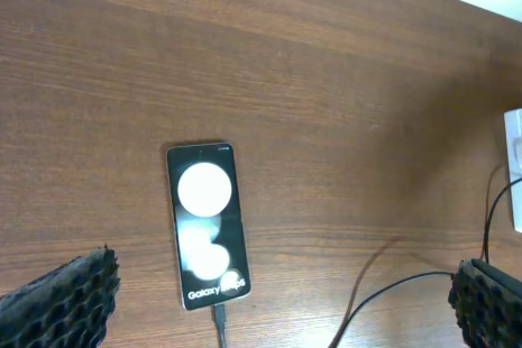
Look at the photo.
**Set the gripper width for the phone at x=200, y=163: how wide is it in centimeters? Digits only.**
7.1

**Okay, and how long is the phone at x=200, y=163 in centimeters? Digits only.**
16.5

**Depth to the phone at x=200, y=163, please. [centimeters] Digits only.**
39.0

